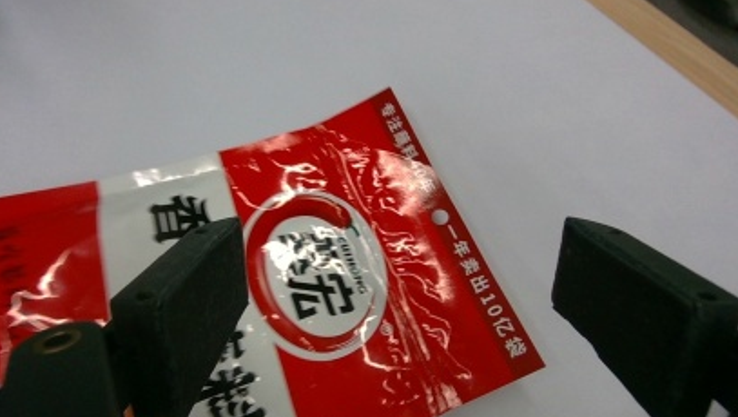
What depth does the camera see the spot at pixel 381,334 at, in cm? Tell me briefly. Its depth is about 17.1 cm.
Guess how far the spot at pixel 254,104 is from the lens. (Unit: cm) Tell me briefly. Somewhere near 22.9 cm.
Estimate the real-world distance between the spot at pixel 381,334 and the packet located at 320,274. (Unit: cm) Tell me briefly. I'd say 3.9 cm.
What's the depth of the packet located at 320,274 in this frame, in cm? Tell me briefly. That's 18.3 cm.
The spot at pixel 136,211 — depth, in cm? Tell me briefly. 18.3 cm from the camera.
